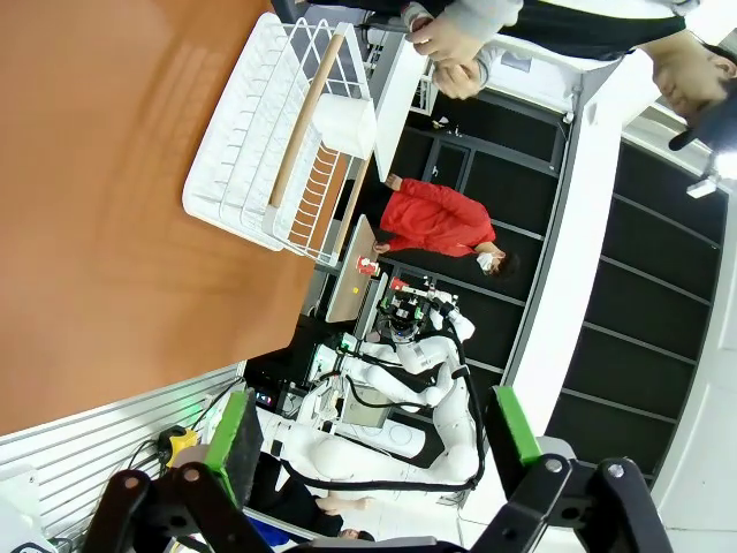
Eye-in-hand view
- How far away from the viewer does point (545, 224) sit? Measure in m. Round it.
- Roughly 4.8 m from the viewpoint.
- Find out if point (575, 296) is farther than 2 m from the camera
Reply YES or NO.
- YES
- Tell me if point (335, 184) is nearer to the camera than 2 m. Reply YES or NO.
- YES
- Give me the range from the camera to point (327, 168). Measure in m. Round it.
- Looks like 1.0 m.
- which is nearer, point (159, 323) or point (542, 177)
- Point (159, 323) is closer to the camera.
